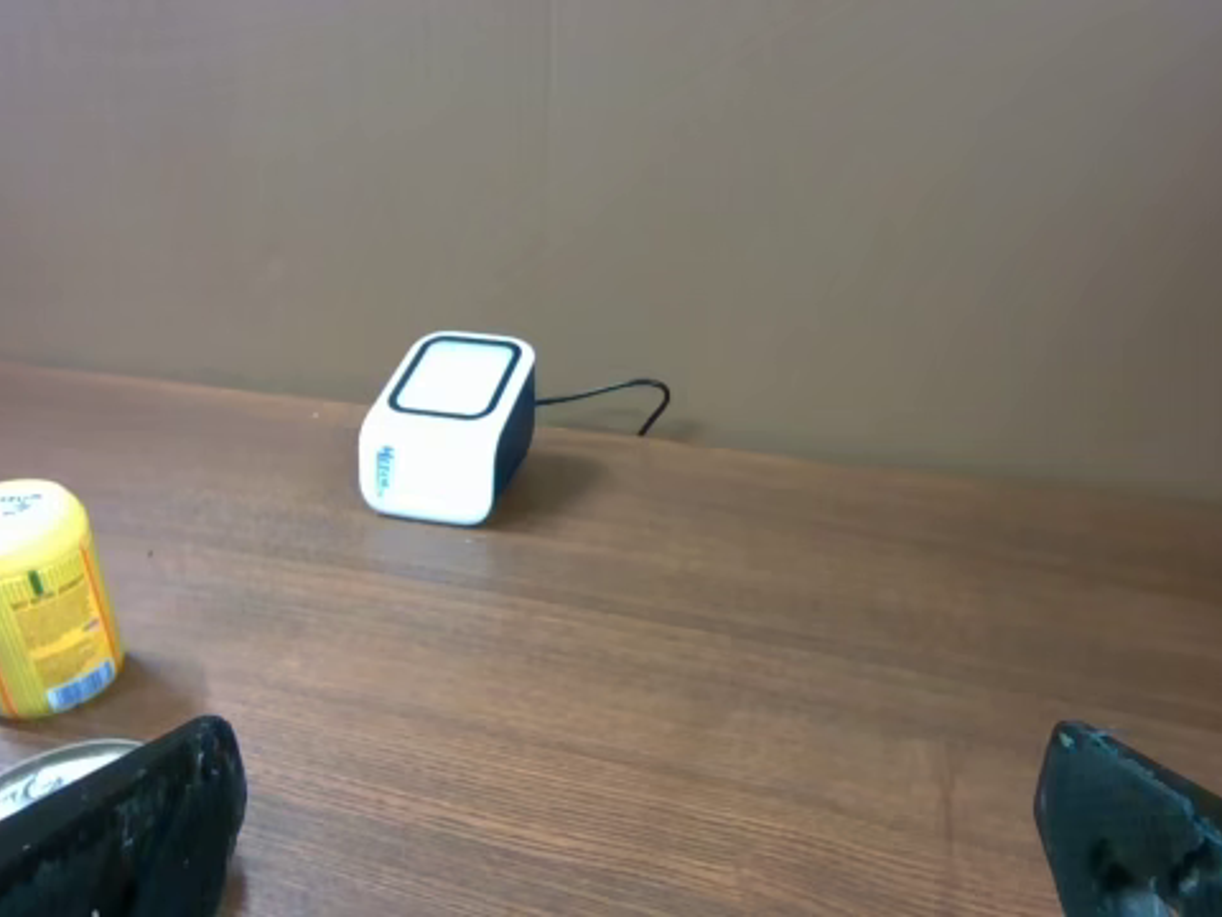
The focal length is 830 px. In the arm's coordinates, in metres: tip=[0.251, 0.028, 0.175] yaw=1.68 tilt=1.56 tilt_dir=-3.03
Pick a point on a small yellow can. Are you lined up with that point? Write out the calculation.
Small yellow can: pixel (14, 599)
Where the gripper would land if lowered straight down: below the picture
Gap right in the picture ≈ -0.249 m
Gap up in the picture ≈ 0.200 m
Picture right, in the arm's axes = (cos(yaw), sin(yaw)) = (cos(1.68), sin(1.68)) = (-0.109, 0.994)
Picture up, in the arm's axes = (-sin(yaw), cos(yaw)) = (-0.994, -0.109)
Move = gap right × picture right + gap up × picture up = -0.249 × (-0.109, 0.994) + 0.200 × (-0.994, -0.109) = (-0.172, -0.269) m
Goal = tip + move = (0.251, 0.028) + (-0.172, -0.269) = (0.079, -0.241) m
Distance to move = √((-0.172)² + (-0.269)²) = 0.319 m
Lined up (within 0.02 m)? 0.319 ≥ 0.02, so no
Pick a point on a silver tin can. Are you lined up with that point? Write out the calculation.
Silver tin can: pixel (11, 788)
Where the gripper would land if lowered straight down: below the picture
Gap right in the picture ≈ -0.212 m
Gap up in the picture ≈ 0.134 m
Picture right, in the arm's axes = (cos(yaw), sin(yaw)) = (cos(1.68), sin(1.68)) = (-0.109, 0.994)
Picture up, in the arm's axes = (-sin(yaw), cos(yaw)) = (-0.994, -0.109)
Move = gap right × picture right + gap up × picture up = -0.212 × (-0.109, 0.994) + 0.134 × (-0.994, -0.109) = (-0.110, -0.225) m
Goal = tip + move = (0.251, 0.028) + (-0.110, -0.225) = (0.141, -0.197) m
Distance to move = √((-0.110)² + (-0.225)²) = 0.250 m
Lined up (within 0.02 m)? 0.250 ≥ 0.02, so no
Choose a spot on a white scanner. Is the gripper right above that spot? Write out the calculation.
White scanner: pixel (449, 431)
Where the gripper would land if lowered straight down: below the picture
Gap right in the picture ≈ -0.116 m
Gap up in the picture ≈ 0.393 m
Picture right, in the arm's axes = (cos(yaw), sin(yaw)) = (cos(1.68), sin(1.68)) = (-0.109, 0.994)
Picture up, in the arm's axes = (-sin(yaw), cos(yaw)) = (-0.994, -0.109)
Move = gap right × picture right + gap up × picture up = -0.116 × (-0.109, 0.994) + 0.393 × (-0.994, -0.109) = (-0.378, -0.158) m
Goal = tip + move = (0.251, 0.028) + (-0.378, -0.158) = (-0.127, -0.130) m
Distance to move = √((-0.378)² + (-0.158)²) = 0.410 m
Lined up (within 0.02 m)? 0.410 ≥ 0.02, so no
